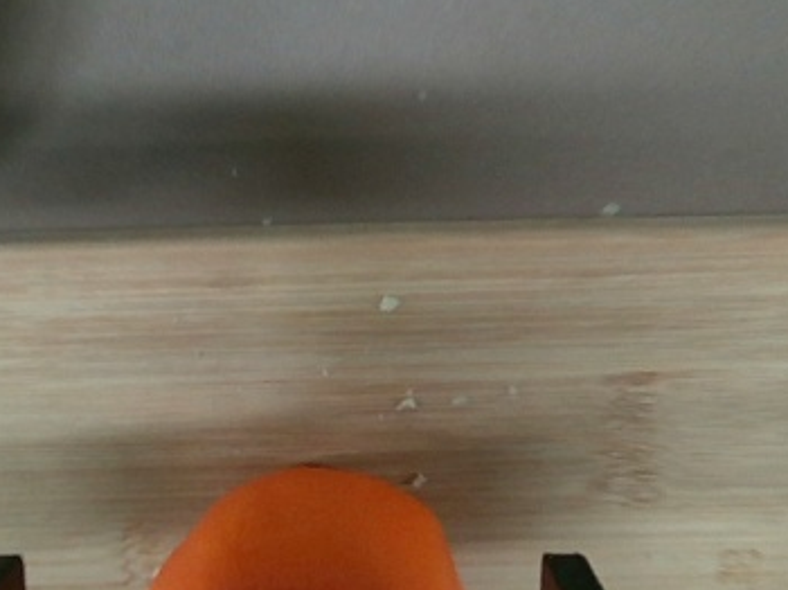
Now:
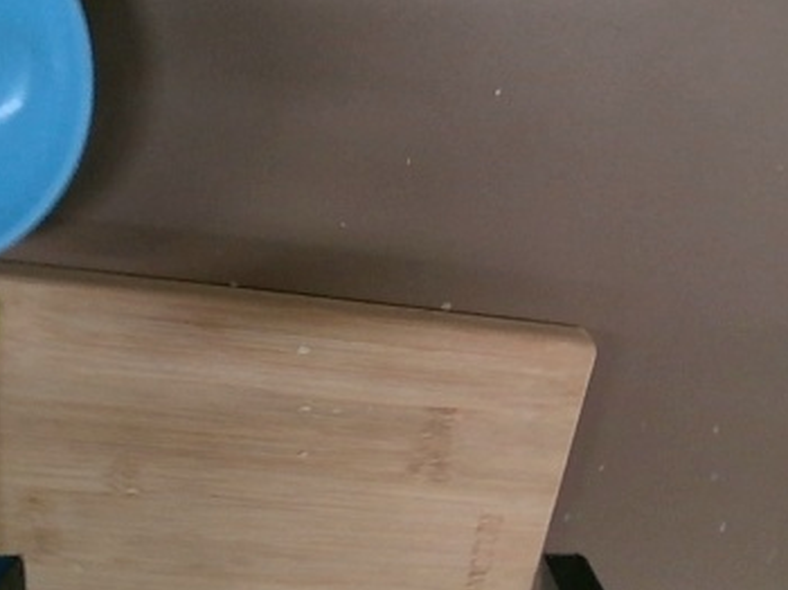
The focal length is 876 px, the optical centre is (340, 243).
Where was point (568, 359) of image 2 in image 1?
out of view
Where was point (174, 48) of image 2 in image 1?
out of view
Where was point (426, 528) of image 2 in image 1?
[635, 583]
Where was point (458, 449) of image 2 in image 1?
[668, 442]
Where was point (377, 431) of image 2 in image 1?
[530, 428]
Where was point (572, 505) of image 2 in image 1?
out of view
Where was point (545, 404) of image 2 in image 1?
out of view
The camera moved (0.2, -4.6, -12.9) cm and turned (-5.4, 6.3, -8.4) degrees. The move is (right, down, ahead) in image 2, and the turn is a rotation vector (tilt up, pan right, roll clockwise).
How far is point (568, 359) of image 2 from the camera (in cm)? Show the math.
In image 1: out of view, so can't triangulate
Depth by eye ≈ 34.2 cm
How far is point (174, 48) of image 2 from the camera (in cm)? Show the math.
In image 1: out of view, so can't triangulate
Depth by eye ≈ 30.3 cm
